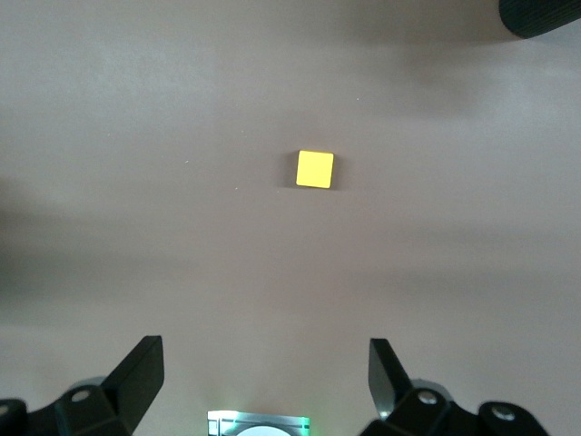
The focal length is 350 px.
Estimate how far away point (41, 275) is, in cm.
62.2
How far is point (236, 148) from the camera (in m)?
0.56
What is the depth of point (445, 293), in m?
0.60
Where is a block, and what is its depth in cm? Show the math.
Pixel: (315, 163)
Opposite edges: (313, 186), (316, 151)
Span in pixels = sqrt((316 - 313)^2 + (186 - 151)^2) = 35 px
Real span: about 5.0 cm
Depth = focal length * real span / span in pixels = 350 * 5.0 / 35 = 50.0 cm
